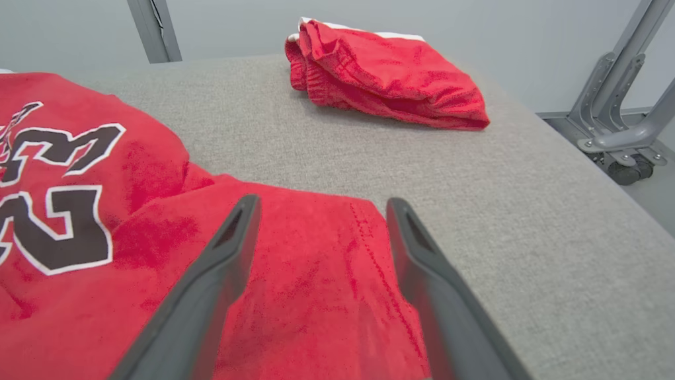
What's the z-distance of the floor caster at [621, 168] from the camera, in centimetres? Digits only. 73.1
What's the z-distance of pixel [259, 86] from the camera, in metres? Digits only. 0.297
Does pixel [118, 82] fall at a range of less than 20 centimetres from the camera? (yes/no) No.
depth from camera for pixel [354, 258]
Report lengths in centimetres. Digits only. 15.6
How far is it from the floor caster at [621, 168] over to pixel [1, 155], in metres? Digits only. 1.012
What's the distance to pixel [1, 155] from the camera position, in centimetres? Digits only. 17.6
